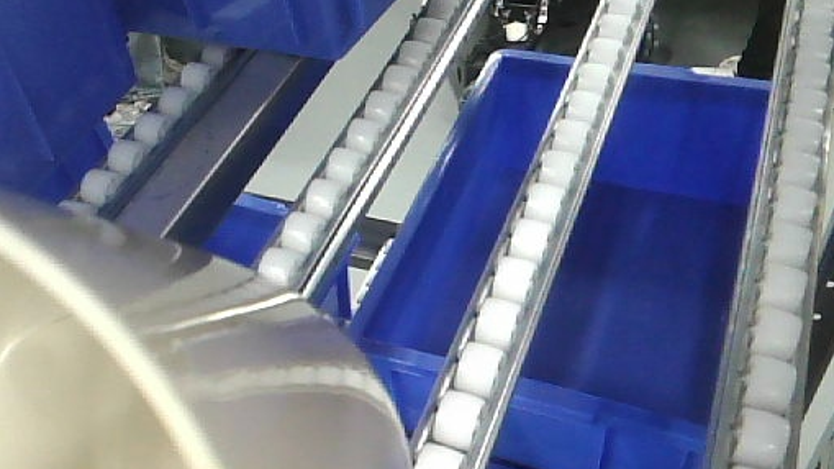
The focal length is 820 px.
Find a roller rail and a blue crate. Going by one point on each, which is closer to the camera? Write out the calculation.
Roller rail: at (302, 259), depth: about 53.0 cm
Blue crate: at (290, 5), depth: about 58.7 cm
Depths: 53.0 < 58.7
Closer to the camera: roller rail
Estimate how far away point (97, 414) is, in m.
0.153
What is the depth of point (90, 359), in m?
0.149
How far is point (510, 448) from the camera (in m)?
0.780
